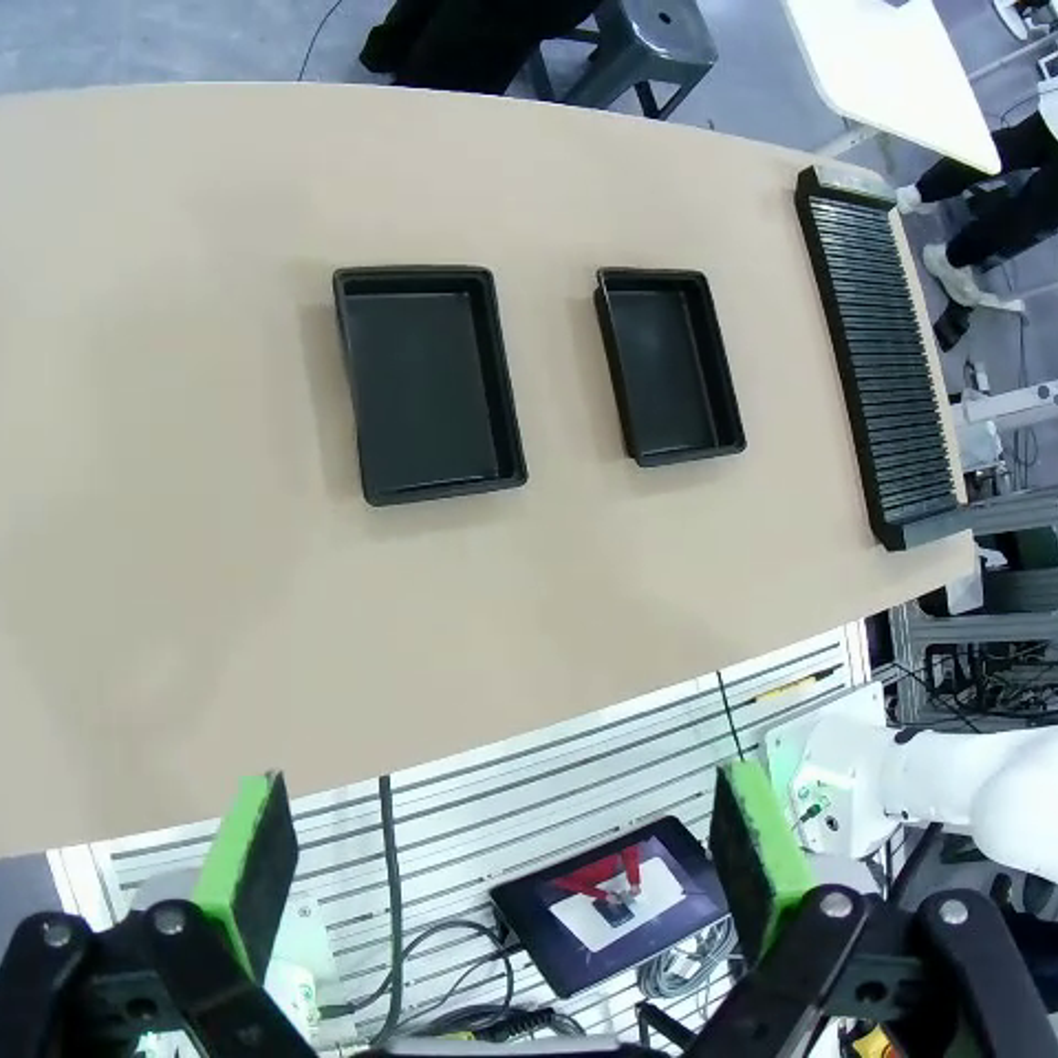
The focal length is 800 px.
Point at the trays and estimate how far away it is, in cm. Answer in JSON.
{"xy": [430, 386], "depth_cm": 64.4}
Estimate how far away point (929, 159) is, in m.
2.646
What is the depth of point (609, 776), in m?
0.848
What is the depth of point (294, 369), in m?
0.595
